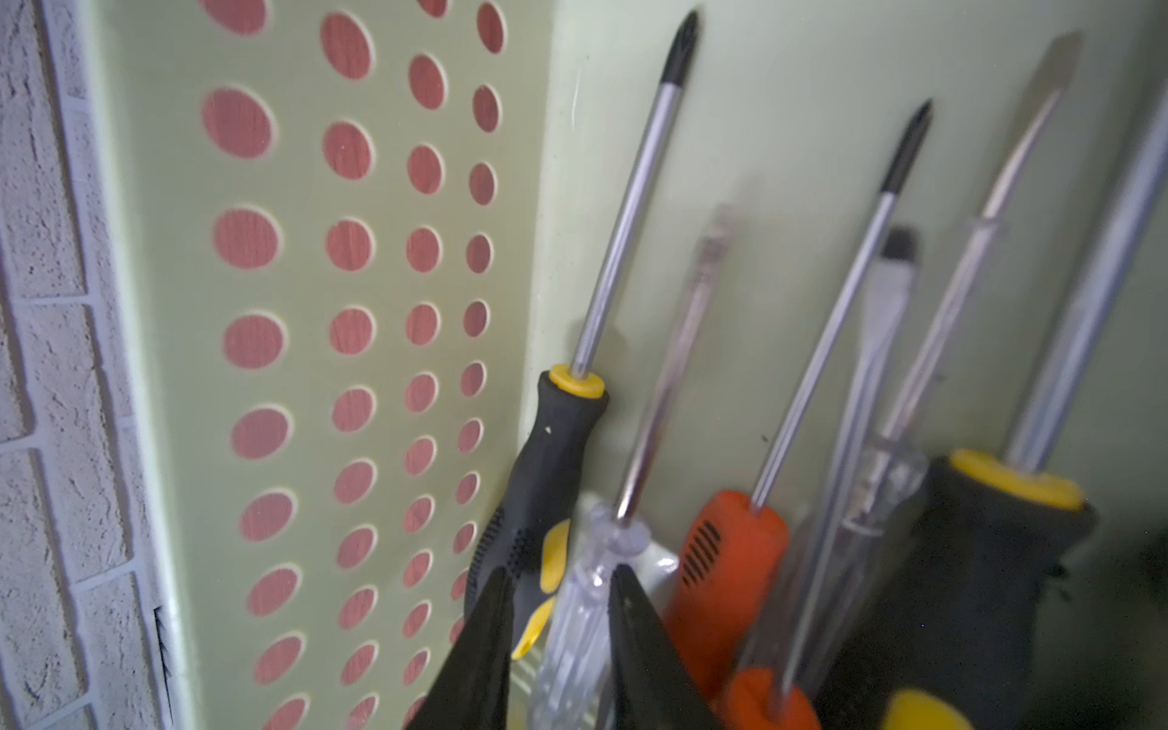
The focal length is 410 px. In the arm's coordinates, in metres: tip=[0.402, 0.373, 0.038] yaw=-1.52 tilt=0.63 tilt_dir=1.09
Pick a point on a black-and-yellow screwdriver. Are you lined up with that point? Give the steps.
Black-and-yellow screwdriver: pixel (525, 533)
Where the gripper would land, going straight down: (597, 566)
Error right in the image ≈ -0.015 m
Error up in the image ≈ 0.009 m
Image right, in the arm's axes = (cos(yaw), sin(yaw)) = (cos(-1.52), sin(-1.52)) = (0.051, -0.999)
Image up, in the arm's axes = (-sin(yaw), cos(yaw)) = (0.999, 0.051)
Move = error right * image right + error up * image up = -0.015 * (0.051, -0.999) + 0.009 * (0.999, 0.051) = (0.008, 0.015) m
New position = tip + move = (0.402, 0.373) + (0.008, 0.015) = (0.410, 0.388) m
Length of the move = sqrt(0.008^2 + 0.015^2) = 0.017 m
Lined up (within 0.02 m)? 0.017 < 0.02, so yes
